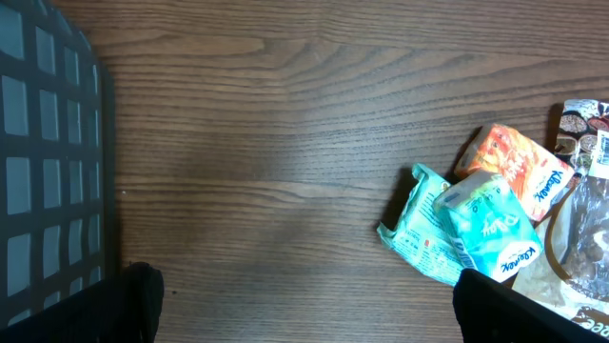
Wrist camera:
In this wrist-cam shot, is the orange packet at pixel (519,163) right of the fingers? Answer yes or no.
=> Yes.
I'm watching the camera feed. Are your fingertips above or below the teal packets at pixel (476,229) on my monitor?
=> Below.
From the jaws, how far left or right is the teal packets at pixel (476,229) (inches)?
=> right 4.9
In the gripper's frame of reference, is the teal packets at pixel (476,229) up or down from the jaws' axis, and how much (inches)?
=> down 2.4
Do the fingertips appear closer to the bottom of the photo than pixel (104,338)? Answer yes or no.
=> No.
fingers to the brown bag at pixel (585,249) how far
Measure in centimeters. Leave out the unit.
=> 27.7
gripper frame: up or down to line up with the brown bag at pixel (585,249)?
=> down
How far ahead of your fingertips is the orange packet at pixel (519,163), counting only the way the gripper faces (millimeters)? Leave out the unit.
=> 158
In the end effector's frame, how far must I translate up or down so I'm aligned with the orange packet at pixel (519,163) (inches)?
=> down 1.2
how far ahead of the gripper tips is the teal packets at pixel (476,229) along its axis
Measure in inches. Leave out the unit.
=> 4.3
